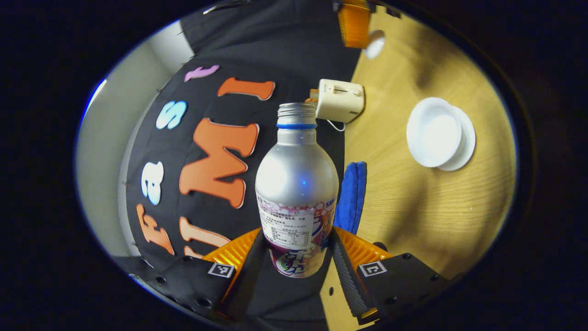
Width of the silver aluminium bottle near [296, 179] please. Approximately 55 mm.
